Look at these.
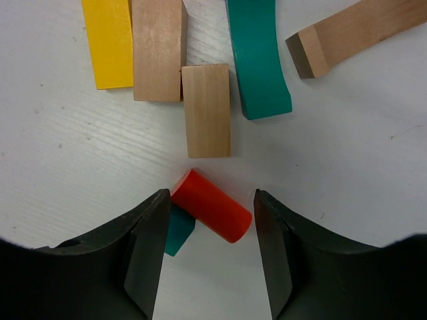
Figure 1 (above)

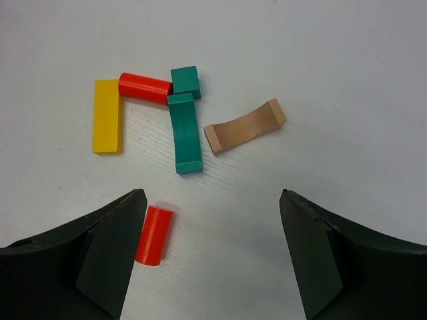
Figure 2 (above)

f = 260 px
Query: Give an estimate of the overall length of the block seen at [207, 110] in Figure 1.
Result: 0.050 meters
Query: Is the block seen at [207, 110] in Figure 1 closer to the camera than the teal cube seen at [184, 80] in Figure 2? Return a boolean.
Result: true
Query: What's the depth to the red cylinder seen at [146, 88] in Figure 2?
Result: 0.252 meters
